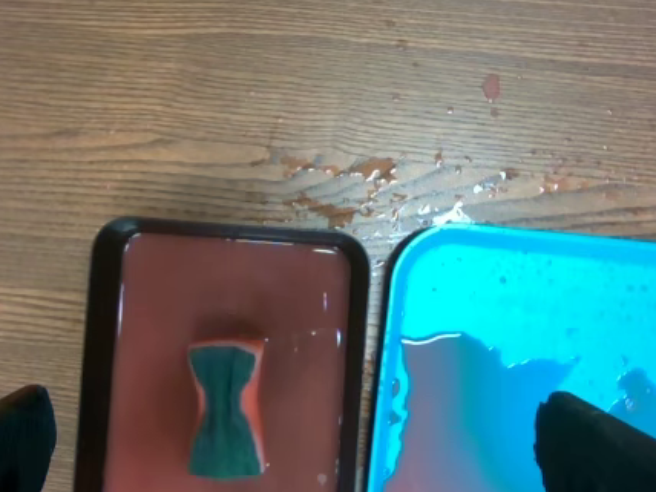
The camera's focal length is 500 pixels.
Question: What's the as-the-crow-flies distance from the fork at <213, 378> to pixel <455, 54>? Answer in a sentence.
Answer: This image doesn't seem to have a fork in it.

Question: What's the distance to pixel <575, 78> from the camera position? Answer in a sentence.
Answer: Seen from the camera, pixel <575, 78> lies at a depth of 0.392 metres.

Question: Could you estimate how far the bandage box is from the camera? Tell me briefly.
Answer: I don't see any bandage box in this image.

Question: What is the depth value of the sponge? Answer in a sentence.
Answer: Seen from the camera, the sponge lies at a depth of 0.337 metres.

